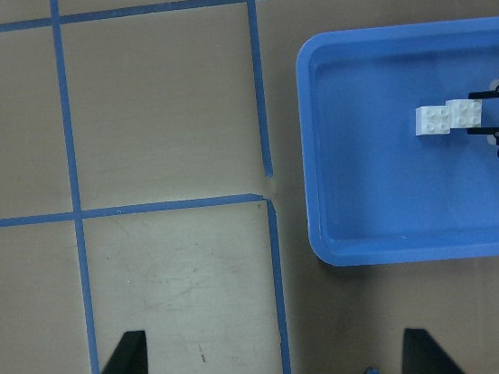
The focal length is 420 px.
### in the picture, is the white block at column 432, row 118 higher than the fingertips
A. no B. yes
B

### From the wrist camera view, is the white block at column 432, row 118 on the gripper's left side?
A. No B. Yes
A

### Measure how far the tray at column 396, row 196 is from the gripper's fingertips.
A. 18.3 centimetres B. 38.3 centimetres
B

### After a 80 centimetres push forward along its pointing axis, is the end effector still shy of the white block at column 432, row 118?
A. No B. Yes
A

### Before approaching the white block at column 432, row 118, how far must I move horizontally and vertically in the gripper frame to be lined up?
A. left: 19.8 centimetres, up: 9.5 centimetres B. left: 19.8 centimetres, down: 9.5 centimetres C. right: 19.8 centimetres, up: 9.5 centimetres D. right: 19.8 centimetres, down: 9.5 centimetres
C

